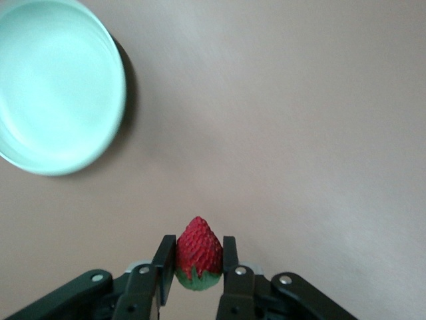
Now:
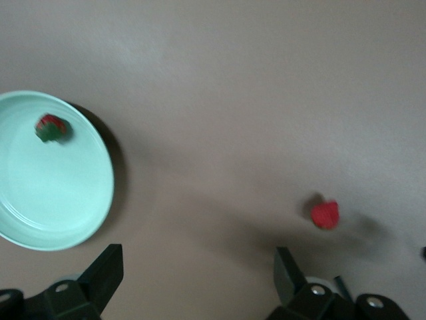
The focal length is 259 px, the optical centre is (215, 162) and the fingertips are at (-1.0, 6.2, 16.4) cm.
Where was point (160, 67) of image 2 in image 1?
[215, 44]
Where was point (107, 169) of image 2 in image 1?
[113, 115]
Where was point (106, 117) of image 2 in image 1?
[138, 65]
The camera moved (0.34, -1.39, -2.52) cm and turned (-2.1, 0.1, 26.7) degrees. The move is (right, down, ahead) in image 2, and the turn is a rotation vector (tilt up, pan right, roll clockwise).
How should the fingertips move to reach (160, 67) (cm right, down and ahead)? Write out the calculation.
Same point in image 1: (215, 44)
Lens distortion: small
With the camera's turn undone = (215, 44) rotated by (2.1, -0.1, -26.7) degrees = (158, 46)
Shift in y = 46 - 67 = -21 px
Pixels from centre = 46 - 162 = -116 px
Depth = (focal length * move down - pixels from centre * move ahead) / shift = (259 * (-1.39) - (-116) * (-2.52)) / (-21) = (-360.01 - 292.32) / (-21) = -652.33 / (-21) = 31.1 cm
Right of the camera = (x - centre x) * depth / focal length = (160 - 215) * 31.1 / 259 = -6.6 cm
Down from the camera = (y - centre y) * depth / focal length = (67 - 162) * 31.1 / 259 = -11.4 cm
Offset = (right, down, depth) - fingertips = (-6.6, -11.4, 31.1) - (-1.0, 6.2, 16.4) = (-5.6, -17.6, 14.7) cm
Would the fingertips close on that exact spot? no
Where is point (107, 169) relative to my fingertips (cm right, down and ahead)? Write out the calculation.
Same point in image 1: (113, 115)
Lens distortion: small
With the camera's turn undone = (113, 115) rotated by (2.1, -0.1, -26.7) degrees = (100, 157)
Shift in y = 157 - 169 = -12 px
Pixels from centre = 157 - 162 = -5 px
Depth = (focal length * move down - pixels from centre * move ahead) / shift = (259 * (-1.39) - (-5) * (-2.52)) / (-12) = (-360.01 - 12.6) / (-12) = -372.61 / (-12) = 31.1 cm
Right of the camera = (x - centre x) * depth / focal length = (107 - 215) * 31.1 / 259 = -13.0 cm
Down from the camera = (y - centre y) * depth / focal length = (169 - 162) * 31.1 / 259 = 0.8 cm
Offset = (right, down, depth) - fingertips = (-13.0, 0.8, 31.1) - (-1.0, 6.2, 16.4) = (-12.0, -5.4, 14.7) cm
Would the fingertips close on that exact spot? no
